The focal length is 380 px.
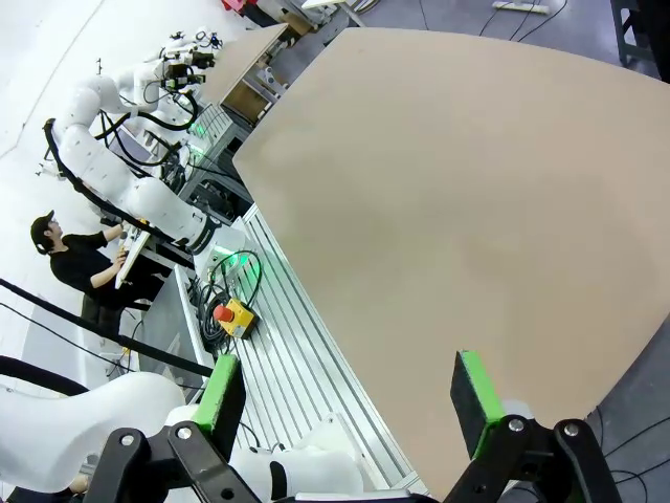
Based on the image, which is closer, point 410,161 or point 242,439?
point 410,161

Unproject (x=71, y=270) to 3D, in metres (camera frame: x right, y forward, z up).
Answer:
(-1.865, 2.227, -0.083)

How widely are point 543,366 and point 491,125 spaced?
370mm

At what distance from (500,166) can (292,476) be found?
0.536 meters

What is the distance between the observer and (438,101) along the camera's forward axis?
641 millimetres

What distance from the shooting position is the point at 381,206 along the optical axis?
618 millimetres

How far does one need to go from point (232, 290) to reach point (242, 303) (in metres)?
0.141

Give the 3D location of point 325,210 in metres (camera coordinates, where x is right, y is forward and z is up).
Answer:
(-0.022, 0.722, 0.094)

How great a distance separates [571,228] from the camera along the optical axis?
386mm

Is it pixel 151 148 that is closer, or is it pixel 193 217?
pixel 193 217

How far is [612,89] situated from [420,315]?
1.425ft

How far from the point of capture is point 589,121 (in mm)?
415

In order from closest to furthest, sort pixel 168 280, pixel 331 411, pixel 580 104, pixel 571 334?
pixel 571 334 → pixel 580 104 → pixel 331 411 → pixel 168 280

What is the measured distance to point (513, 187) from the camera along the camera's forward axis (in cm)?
46.4

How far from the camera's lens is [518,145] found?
0.483m

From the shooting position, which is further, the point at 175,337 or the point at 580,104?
the point at 175,337

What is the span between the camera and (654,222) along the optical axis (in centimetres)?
31.3

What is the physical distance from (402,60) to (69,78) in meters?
4.844

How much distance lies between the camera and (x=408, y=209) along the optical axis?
1.890 ft

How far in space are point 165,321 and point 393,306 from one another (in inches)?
38.53

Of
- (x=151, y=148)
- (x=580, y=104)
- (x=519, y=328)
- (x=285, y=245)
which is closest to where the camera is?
(x=519, y=328)

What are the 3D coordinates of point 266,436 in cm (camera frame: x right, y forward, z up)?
(-15.2, 75.4, -38.4)

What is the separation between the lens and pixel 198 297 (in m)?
1.178
